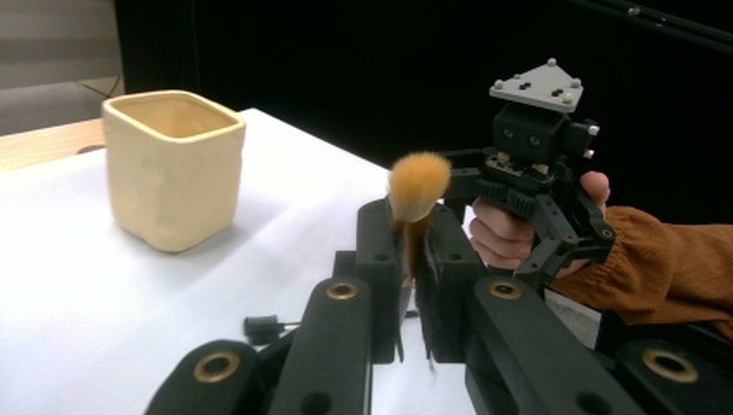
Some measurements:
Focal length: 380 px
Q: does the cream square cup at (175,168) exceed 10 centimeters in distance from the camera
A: Yes.
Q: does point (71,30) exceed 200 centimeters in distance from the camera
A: No.
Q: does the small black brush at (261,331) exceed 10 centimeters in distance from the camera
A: Yes.
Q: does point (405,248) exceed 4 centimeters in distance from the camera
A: Yes.
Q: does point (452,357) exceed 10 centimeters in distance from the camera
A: No.
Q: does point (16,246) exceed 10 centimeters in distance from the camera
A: Yes.
